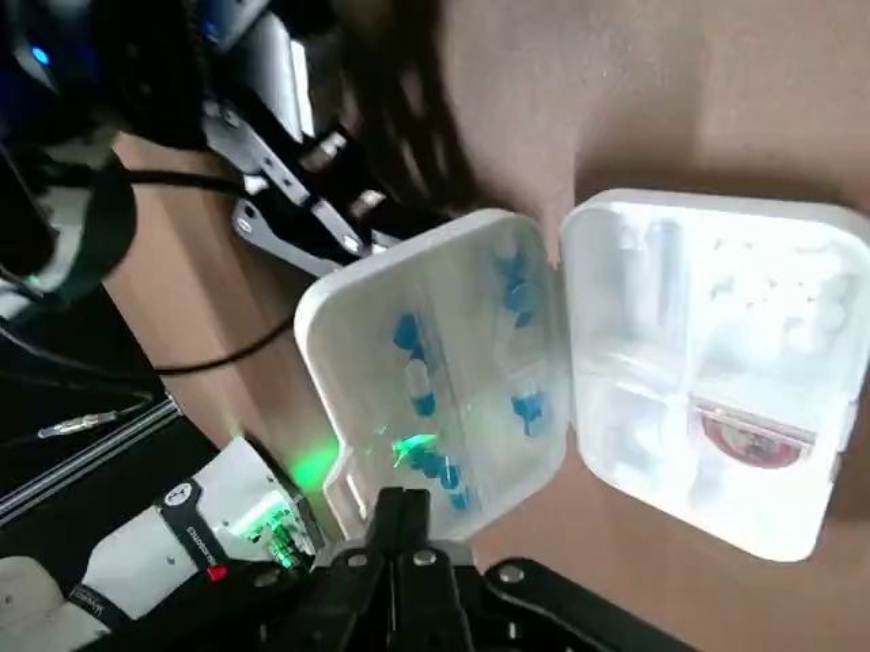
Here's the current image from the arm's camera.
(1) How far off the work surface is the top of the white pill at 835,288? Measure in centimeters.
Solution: 1.5
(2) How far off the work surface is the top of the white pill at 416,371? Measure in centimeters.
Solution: 6.5
